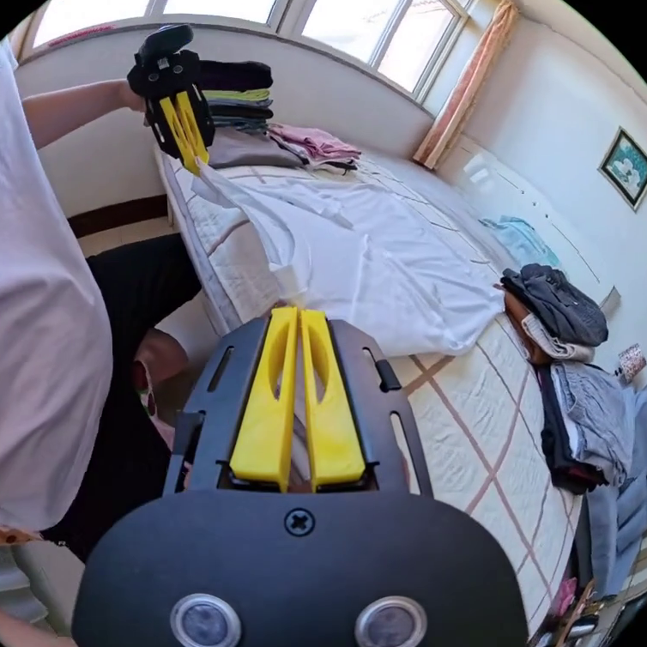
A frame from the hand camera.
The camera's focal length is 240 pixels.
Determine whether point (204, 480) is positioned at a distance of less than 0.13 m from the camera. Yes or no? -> Yes
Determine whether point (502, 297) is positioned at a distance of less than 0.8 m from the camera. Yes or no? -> Yes
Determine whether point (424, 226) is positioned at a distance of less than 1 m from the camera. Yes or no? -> Yes
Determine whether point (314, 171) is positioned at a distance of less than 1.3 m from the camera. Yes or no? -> Yes
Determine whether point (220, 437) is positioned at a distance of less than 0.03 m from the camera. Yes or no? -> No
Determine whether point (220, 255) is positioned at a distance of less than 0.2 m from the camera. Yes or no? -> No
